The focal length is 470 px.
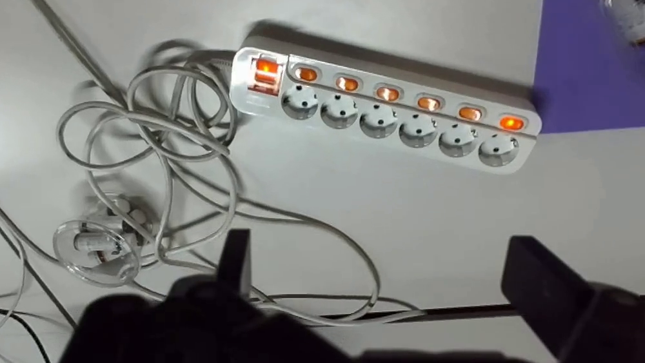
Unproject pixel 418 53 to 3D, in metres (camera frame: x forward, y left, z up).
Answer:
(0.489, -0.096, 0.129)

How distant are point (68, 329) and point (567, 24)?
877 millimetres

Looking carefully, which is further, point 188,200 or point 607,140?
point 188,200

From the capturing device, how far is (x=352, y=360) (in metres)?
0.084

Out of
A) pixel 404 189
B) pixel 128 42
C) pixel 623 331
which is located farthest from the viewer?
pixel 404 189

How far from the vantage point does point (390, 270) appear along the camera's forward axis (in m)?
0.661

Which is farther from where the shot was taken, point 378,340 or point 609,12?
point 378,340

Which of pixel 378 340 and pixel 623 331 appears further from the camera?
pixel 378 340

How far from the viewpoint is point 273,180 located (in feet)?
1.955

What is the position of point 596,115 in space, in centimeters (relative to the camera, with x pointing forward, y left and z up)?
(50.7, -27.9, 6.7)

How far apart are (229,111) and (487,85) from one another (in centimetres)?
28.0

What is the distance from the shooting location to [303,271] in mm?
679

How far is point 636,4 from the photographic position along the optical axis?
42.5 centimetres

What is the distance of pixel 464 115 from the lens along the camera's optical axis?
485mm

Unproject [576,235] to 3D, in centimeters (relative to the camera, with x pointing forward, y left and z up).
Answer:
(59.8, -30.8, -6.7)

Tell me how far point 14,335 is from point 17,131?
1.572 ft

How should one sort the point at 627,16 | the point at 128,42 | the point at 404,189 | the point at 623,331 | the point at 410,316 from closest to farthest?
1. the point at 623,331
2. the point at 627,16
3. the point at 128,42
4. the point at 404,189
5. the point at 410,316

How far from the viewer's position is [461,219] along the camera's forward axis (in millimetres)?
602

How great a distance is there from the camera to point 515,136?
487mm

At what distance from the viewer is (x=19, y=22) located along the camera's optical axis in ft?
1.659

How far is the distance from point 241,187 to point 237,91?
15.4 cm

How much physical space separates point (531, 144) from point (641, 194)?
0.169m

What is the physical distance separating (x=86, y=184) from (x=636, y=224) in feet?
2.269
